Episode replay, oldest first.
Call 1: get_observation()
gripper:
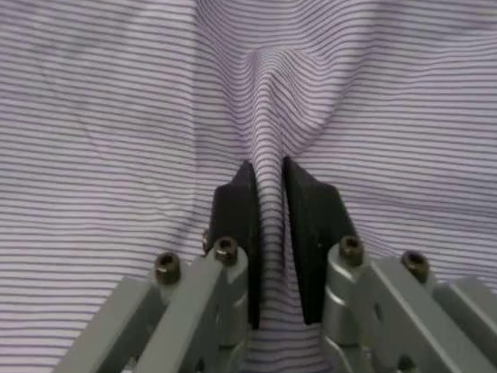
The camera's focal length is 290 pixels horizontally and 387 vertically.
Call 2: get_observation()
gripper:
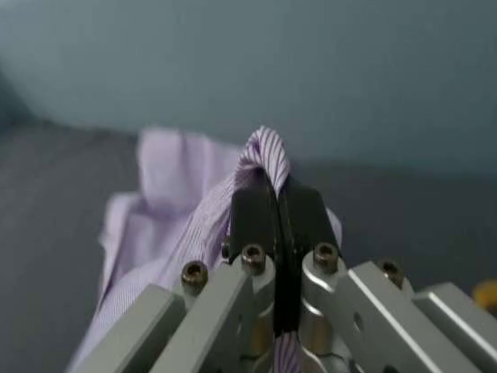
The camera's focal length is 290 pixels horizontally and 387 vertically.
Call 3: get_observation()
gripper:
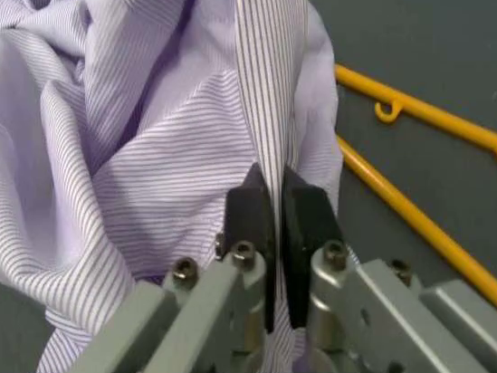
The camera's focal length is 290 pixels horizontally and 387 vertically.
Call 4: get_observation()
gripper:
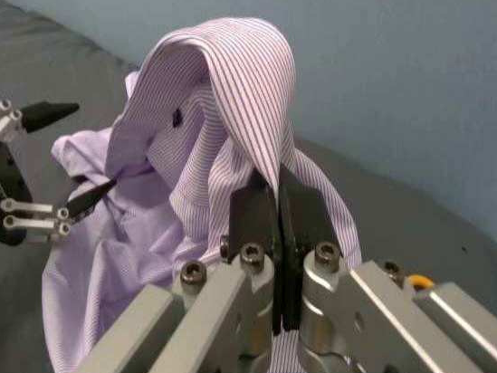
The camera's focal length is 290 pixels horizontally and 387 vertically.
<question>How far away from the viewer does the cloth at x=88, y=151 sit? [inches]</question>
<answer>Looks like 17.2 inches.</answer>
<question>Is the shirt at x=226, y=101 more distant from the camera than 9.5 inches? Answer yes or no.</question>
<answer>No.</answer>
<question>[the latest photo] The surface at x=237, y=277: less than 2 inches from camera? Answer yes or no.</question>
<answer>No.</answer>
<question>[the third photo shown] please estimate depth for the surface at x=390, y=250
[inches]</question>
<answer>Close to 8.8 inches.</answer>
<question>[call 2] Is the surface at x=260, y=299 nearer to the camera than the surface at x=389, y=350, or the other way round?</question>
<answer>The surface at x=389, y=350, it seems.</answer>
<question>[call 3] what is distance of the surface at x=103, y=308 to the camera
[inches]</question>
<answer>About 4.7 inches.</answer>
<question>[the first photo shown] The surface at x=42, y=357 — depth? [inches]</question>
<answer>4.9 inches from the camera.</answer>
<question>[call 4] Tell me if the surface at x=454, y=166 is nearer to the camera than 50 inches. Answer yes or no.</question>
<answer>Yes.</answer>
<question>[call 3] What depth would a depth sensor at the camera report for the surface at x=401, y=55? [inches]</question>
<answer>Looks like 12.4 inches.</answer>
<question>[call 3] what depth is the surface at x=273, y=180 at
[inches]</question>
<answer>Around 4.8 inches.</answer>
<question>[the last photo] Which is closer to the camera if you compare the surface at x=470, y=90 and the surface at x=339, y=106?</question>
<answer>the surface at x=470, y=90</answer>
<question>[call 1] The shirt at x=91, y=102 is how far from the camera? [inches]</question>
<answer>It's about 6.4 inches away.</answer>
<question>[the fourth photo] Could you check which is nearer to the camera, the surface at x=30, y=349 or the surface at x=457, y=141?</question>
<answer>The surface at x=30, y=349 is the nearer one.</answer>
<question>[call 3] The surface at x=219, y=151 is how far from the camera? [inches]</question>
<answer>Maybe 6.2 inches.</answer>
